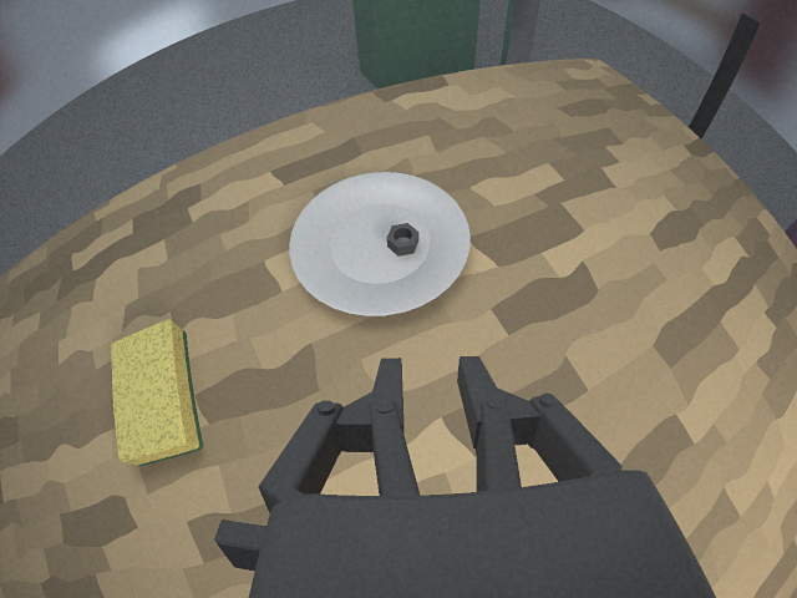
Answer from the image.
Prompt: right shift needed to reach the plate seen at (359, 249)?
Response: no

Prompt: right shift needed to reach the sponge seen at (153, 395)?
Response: no

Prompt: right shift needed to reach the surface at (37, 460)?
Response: no

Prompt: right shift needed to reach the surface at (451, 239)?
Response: yes

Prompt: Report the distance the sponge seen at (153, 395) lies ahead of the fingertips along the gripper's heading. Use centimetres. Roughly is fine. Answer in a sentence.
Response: Depth-wise, along the approach, the sponge seen at (153, 395) lies in front of the fingers by 10 cm.

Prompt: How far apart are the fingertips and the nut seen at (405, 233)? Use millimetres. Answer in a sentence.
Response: The distance separating the nut seen at (405, 233) from the fingertips is 231 mm.

